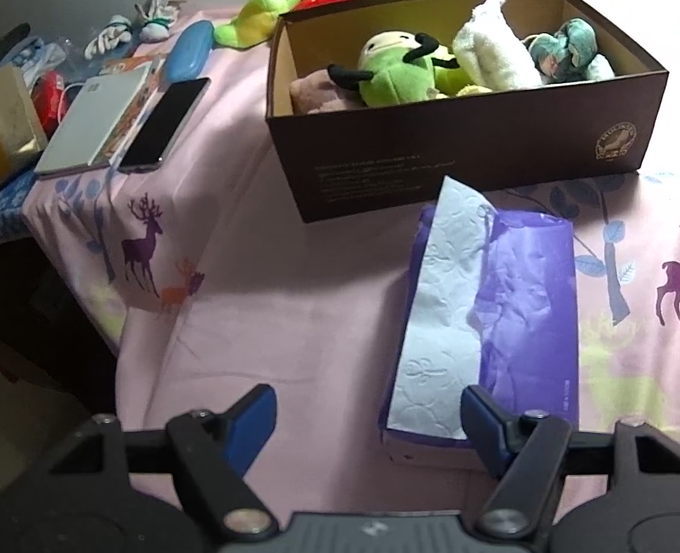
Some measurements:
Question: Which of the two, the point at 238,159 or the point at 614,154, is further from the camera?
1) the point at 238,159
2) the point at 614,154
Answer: 1)

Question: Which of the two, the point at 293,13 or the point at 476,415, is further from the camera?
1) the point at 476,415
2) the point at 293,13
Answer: 2)

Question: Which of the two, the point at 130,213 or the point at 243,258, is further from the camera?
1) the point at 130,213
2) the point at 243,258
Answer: 1)

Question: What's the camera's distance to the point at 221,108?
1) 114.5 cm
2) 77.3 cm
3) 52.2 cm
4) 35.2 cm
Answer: 3)

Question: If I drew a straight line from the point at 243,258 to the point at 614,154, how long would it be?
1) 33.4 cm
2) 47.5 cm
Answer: 1)

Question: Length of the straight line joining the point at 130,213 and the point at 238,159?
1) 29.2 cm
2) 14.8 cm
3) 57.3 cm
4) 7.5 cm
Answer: 2)

